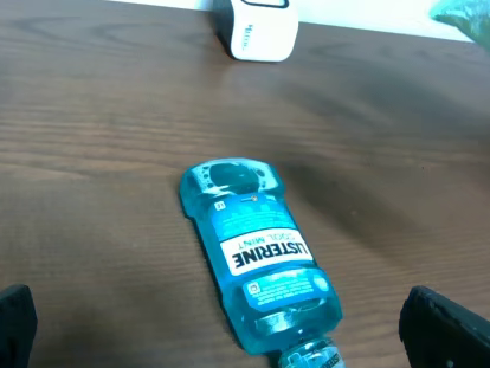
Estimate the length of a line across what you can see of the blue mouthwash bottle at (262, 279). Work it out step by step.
True span ≈ 6.2 cm
Edge pixels: (223, 298), (313, 256)
Apparent span = √((313 − 223)² + (298 − 256)²) = 99 px
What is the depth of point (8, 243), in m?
0.243
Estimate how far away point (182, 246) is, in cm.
27.0
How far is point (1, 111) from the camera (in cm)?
33.0
